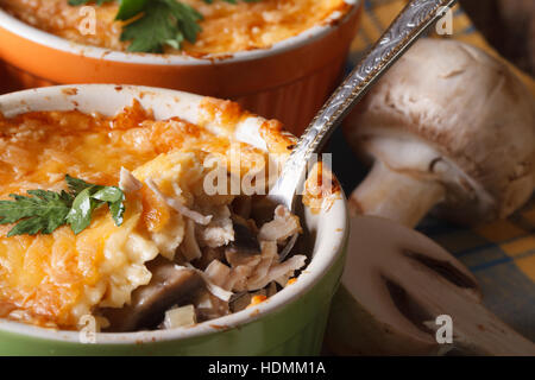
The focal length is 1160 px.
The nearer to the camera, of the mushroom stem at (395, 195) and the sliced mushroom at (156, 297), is the sliced mushroom.
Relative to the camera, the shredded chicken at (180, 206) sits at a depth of 25.8 centimeters.
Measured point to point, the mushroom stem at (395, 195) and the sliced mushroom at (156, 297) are 12.8 centimeters apart.
